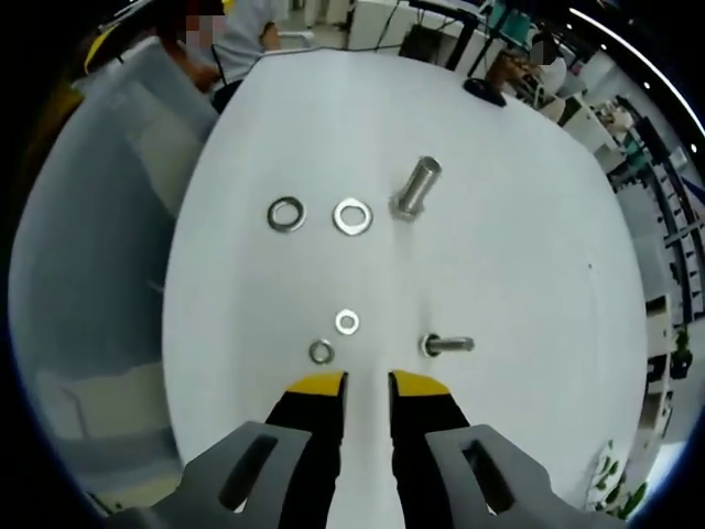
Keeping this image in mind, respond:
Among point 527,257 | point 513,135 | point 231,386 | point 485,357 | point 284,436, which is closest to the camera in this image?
point 284,436

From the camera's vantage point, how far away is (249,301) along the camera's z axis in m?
0.17

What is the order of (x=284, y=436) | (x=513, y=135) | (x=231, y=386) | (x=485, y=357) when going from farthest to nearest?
1. (x=513, y=135)
2. (x=485, y=357)
3. (x=231, y=386)
4. (x=284, y=436)

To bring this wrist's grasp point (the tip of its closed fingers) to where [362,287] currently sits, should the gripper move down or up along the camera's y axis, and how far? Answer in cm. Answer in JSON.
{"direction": "up", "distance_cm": 4.8}

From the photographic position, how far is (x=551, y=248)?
0.786ft

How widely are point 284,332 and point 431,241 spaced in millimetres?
149

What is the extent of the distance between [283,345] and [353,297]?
0.217ft

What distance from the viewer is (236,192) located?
0.20 metres

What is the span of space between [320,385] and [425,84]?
462 millimetres

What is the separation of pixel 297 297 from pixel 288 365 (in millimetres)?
54

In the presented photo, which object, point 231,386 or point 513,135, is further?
point 513,135

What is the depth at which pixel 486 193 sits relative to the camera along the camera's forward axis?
0.794ft

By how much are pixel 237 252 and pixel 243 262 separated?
1.2 centimetres

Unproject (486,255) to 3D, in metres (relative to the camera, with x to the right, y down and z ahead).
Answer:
(0.129, -0.015, 0.215)

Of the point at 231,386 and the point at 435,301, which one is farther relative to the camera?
the point at 435,301

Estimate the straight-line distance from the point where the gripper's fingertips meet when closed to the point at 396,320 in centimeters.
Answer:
6.6

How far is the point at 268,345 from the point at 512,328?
0.745ft

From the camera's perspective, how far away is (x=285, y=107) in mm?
240

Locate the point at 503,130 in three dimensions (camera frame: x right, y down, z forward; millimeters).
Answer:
(259, -251, 307)

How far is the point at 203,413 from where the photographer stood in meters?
0.13

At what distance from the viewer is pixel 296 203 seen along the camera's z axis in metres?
0.20

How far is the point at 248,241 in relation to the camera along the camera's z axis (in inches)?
7.21

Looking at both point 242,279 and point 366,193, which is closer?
point 242,279

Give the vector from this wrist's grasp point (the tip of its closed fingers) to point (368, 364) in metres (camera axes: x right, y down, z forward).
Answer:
(0.002, 0.010, 0.043)

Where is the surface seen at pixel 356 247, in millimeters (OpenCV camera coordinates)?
(-3, -19, 196)

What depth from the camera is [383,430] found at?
0.15m

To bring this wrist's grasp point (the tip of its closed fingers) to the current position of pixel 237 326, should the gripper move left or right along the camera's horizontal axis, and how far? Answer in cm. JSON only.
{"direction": "left", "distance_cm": 10.0}
